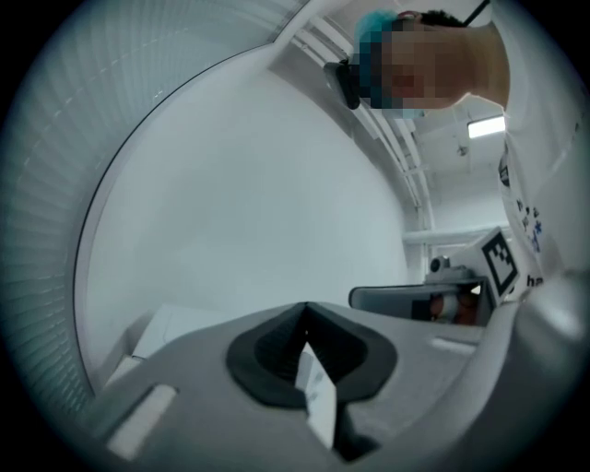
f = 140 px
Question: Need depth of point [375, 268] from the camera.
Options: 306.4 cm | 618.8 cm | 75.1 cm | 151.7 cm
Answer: 151.7 cm

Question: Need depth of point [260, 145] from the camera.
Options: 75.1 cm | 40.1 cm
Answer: 75.1 cm

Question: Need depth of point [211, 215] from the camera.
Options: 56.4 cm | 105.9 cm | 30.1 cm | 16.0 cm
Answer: 56.4 cm

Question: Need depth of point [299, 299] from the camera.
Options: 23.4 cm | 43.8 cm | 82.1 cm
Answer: 82.1 cm

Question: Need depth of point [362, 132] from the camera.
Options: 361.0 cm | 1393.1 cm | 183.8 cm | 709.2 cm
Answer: 183.8 cm

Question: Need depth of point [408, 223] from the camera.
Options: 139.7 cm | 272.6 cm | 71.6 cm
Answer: 272.6 cm

